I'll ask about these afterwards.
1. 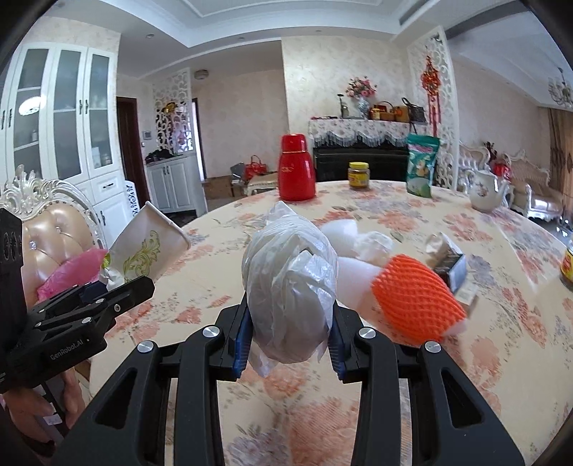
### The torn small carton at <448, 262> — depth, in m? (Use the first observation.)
~0.272 meters

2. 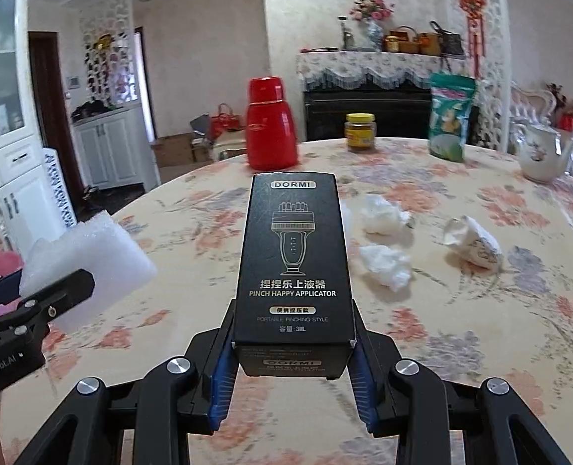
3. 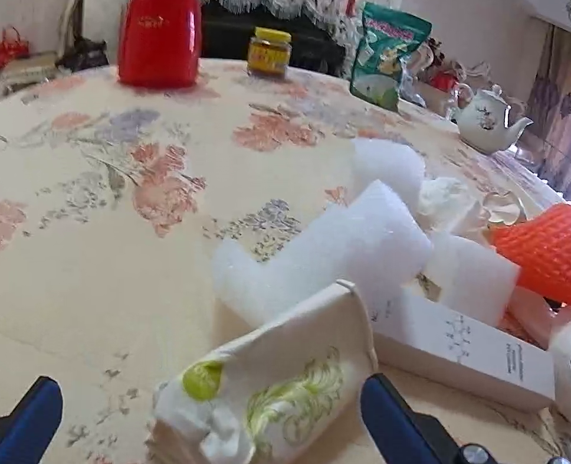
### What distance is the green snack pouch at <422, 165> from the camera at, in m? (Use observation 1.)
~0.681 meters

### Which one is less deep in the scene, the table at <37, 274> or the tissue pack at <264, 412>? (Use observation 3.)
the tissue pack

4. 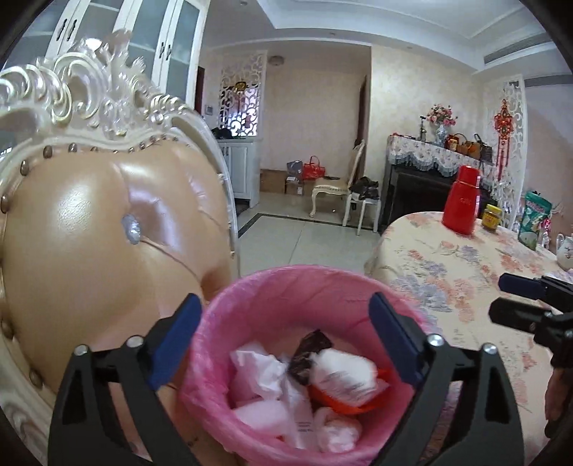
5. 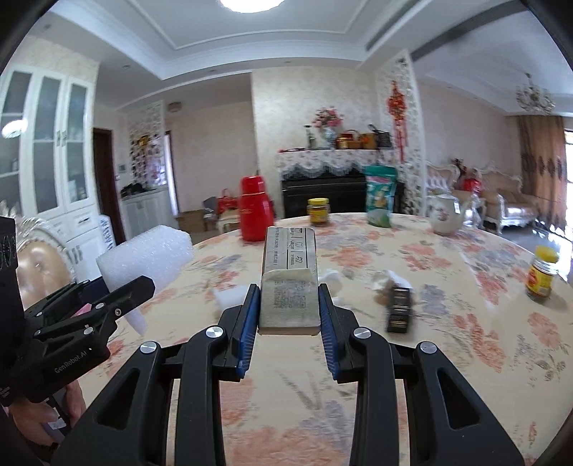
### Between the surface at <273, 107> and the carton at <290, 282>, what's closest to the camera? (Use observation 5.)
the carton at <290, 282>

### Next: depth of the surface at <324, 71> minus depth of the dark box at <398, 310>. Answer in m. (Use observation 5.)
~2.102 meters

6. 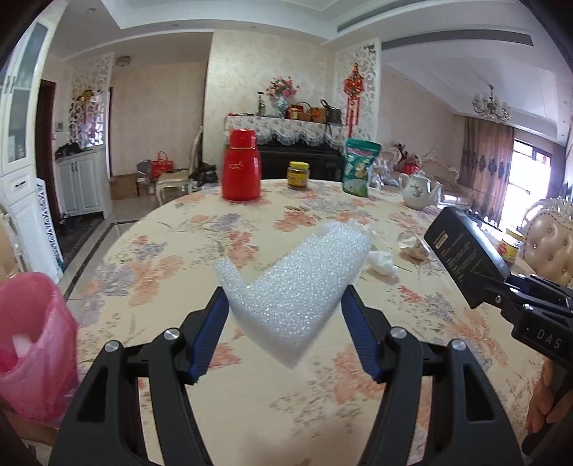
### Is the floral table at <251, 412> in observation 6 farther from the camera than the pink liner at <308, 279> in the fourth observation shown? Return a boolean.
false

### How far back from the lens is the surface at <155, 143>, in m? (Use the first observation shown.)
~2.913 meters

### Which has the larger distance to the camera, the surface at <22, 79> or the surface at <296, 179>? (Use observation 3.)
the surface at <22, 79>

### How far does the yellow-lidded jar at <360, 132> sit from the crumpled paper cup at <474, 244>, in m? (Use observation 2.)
~0.570 meters

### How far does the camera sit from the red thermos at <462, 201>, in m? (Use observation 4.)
~0.557 meters

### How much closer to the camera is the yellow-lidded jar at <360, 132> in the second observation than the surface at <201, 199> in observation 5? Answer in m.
3.193 meters

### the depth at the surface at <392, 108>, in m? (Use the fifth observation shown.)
~2.239 meters

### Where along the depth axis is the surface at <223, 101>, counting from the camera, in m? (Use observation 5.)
~3.314 meters

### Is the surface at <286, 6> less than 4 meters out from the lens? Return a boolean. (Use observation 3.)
true

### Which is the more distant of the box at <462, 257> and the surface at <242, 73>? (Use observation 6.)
the surface at <242, 73>

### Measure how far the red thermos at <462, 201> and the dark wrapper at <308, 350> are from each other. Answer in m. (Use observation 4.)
~0.683 meters

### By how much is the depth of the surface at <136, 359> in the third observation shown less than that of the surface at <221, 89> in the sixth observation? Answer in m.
2.023 meters

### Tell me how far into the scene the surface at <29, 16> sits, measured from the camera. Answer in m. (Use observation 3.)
~2.411 meters

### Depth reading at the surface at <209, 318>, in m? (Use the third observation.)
~0.180 meters

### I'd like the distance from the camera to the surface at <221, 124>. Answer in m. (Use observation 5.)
~3.606 meters

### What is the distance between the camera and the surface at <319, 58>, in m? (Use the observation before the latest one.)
~2.111 meters

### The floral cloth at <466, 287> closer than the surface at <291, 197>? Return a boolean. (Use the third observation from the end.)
true

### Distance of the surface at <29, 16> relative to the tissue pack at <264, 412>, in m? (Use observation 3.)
~3.948 meters

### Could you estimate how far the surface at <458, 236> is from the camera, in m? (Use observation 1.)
~0.422 meters

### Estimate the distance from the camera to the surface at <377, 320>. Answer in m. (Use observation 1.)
~0.250 meters

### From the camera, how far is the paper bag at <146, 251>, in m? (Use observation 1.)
~0.153 meters

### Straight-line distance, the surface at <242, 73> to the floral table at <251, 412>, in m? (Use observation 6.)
~3.001 meters

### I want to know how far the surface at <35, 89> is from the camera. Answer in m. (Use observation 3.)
~0.452 meters

